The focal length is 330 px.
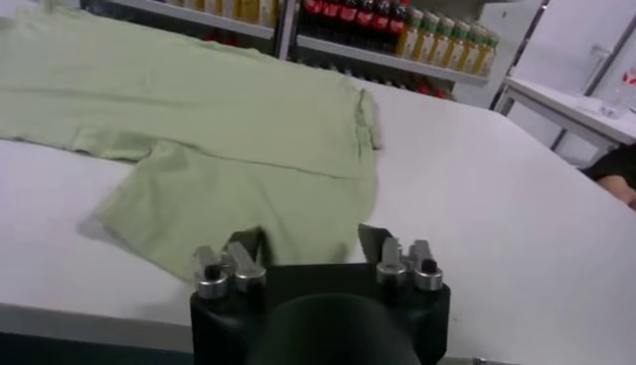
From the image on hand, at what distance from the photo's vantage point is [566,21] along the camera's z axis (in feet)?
6.335

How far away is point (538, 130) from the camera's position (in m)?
2.412

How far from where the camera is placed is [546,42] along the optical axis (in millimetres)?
2000

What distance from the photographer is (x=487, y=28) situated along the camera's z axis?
1.347 metres

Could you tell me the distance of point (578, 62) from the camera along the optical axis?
6.842ft

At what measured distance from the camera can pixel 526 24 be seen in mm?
1295

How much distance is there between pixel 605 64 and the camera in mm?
2081
